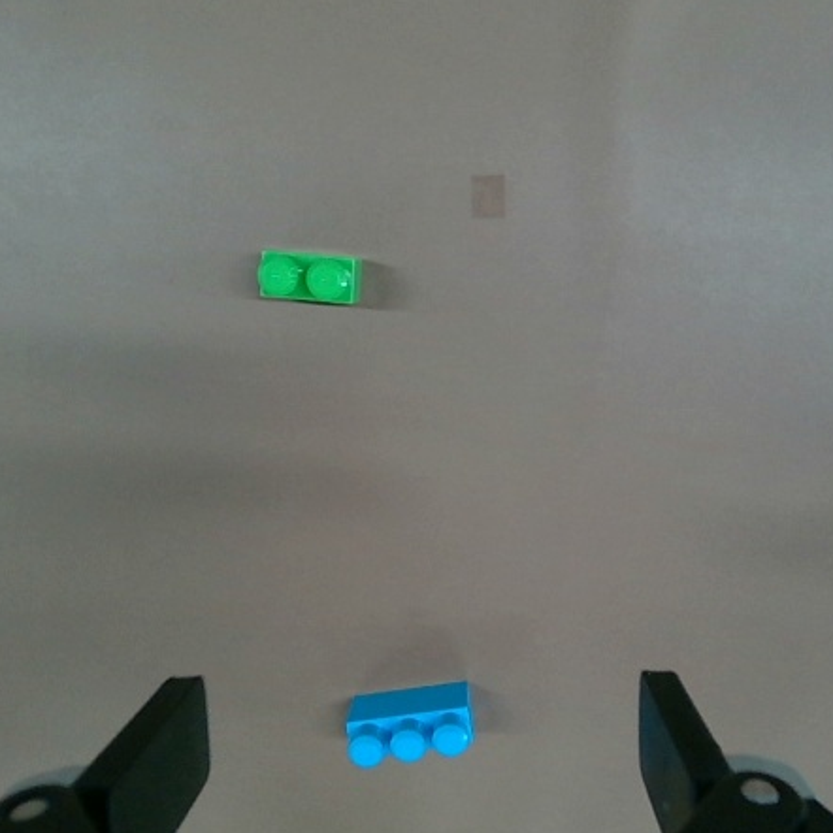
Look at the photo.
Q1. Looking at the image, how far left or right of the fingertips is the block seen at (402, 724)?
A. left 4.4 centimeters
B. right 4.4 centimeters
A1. A

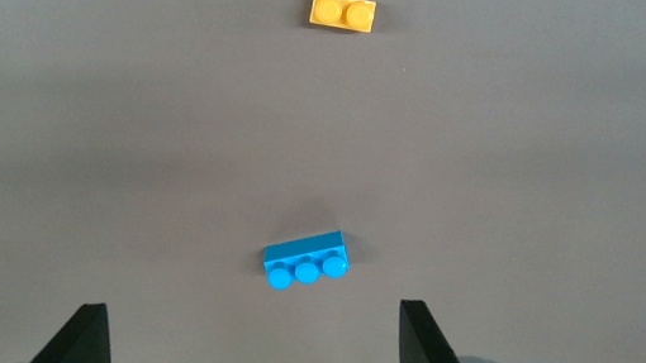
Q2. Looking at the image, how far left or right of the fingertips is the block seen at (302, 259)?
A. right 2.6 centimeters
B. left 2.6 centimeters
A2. A

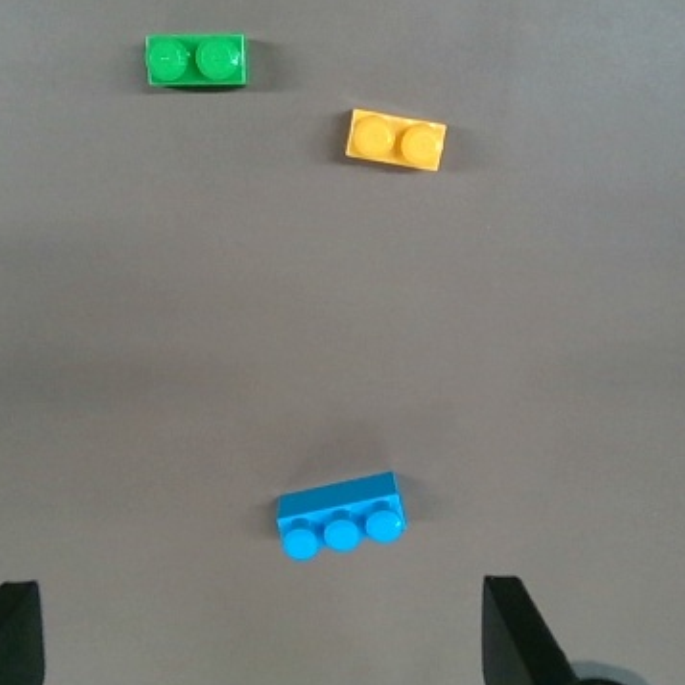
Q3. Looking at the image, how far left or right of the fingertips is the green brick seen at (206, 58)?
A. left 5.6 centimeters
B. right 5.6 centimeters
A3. A

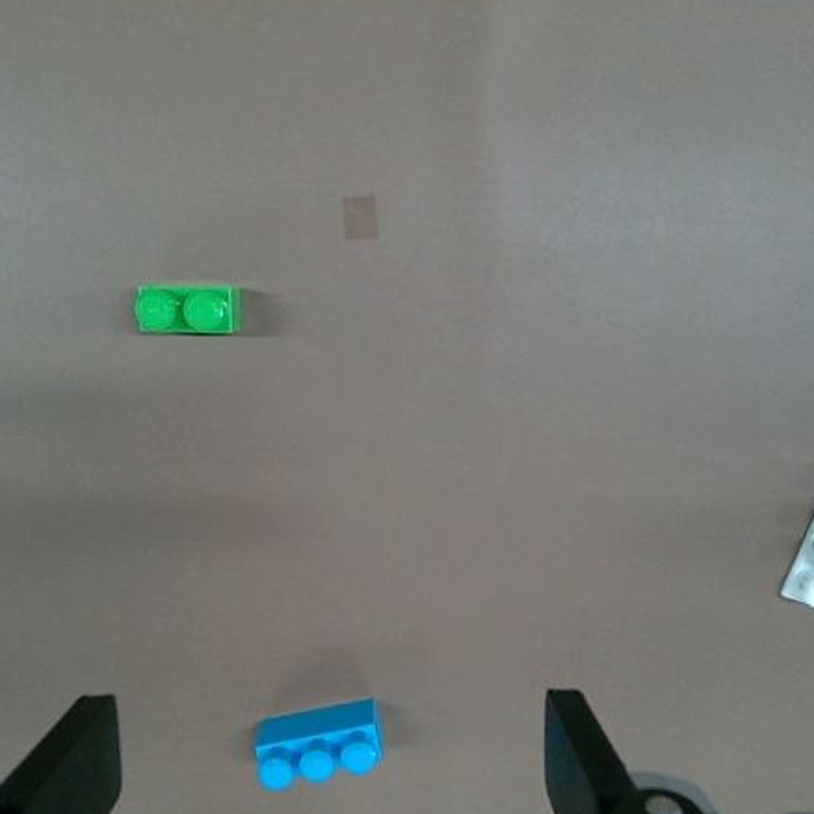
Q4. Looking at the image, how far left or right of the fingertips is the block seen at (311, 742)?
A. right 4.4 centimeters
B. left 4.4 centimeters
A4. B

